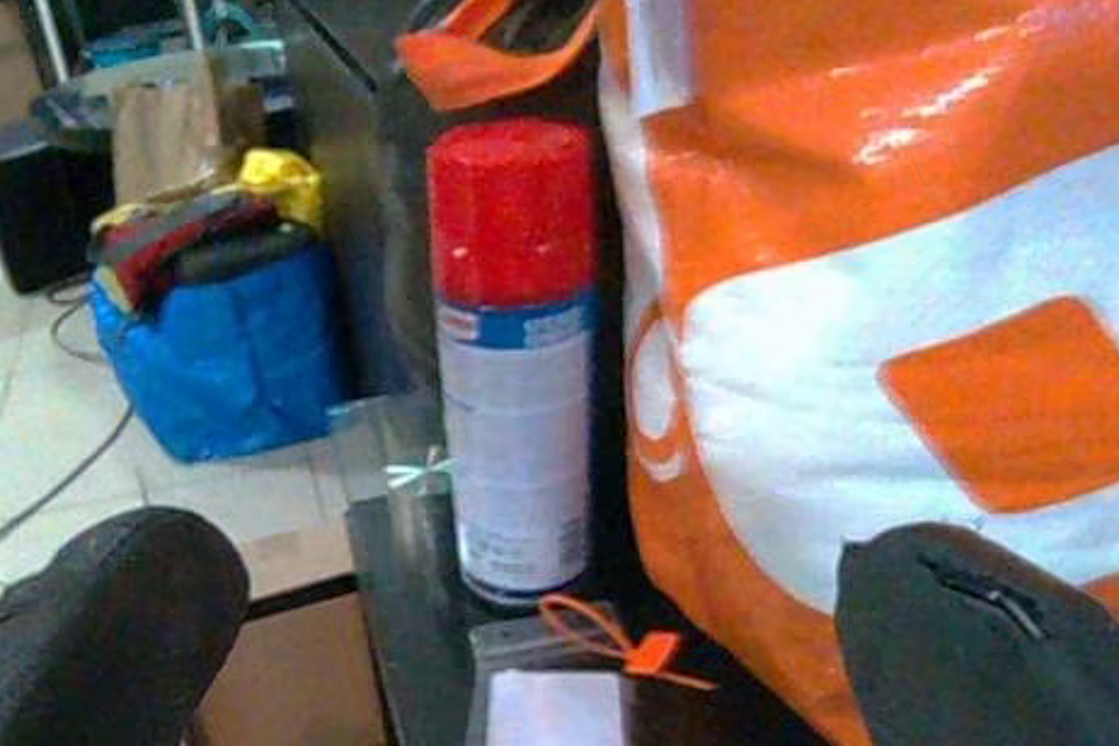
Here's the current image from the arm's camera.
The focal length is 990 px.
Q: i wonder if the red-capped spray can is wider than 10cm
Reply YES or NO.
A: NO
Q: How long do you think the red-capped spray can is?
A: 20cm
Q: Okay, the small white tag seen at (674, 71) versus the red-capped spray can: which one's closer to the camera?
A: the small white tag
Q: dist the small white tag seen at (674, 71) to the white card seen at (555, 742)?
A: 23cm
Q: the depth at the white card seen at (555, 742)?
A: 37cm
